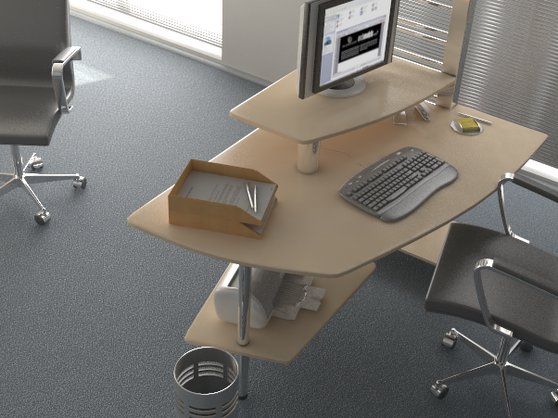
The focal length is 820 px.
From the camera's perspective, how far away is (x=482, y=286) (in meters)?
2.63

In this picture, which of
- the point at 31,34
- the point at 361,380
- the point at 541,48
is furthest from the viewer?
the point at 541,48

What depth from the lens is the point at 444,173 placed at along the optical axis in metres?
3.01

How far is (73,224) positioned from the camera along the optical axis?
3.90 metres

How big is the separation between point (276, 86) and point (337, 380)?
45.7 inches

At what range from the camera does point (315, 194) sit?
2895 mm

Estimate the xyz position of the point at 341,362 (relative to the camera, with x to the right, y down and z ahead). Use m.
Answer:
(0.25, 0.61, 3.25)

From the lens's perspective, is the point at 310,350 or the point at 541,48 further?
the point at 541,48

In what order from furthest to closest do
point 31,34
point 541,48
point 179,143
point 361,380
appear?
point 179,143
point 541,48
point 31,34
point 361,380

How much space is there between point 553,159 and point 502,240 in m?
1.47

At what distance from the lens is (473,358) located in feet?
10.8

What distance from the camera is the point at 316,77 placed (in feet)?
9.86

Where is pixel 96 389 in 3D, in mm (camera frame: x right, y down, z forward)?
(-663, 661, 3102)

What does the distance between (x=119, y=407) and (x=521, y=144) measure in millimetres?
1841

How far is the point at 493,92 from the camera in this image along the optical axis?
4325mm

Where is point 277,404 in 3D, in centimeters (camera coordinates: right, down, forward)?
(0, 72, 307)

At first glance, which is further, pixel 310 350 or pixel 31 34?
pixel 31 34

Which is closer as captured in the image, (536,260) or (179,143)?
(536,260)

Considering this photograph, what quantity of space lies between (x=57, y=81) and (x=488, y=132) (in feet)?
5.90

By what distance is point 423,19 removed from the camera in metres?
4.36

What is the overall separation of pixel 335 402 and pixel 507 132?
129 cm

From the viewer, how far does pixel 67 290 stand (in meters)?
3.53

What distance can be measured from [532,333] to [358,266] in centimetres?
64
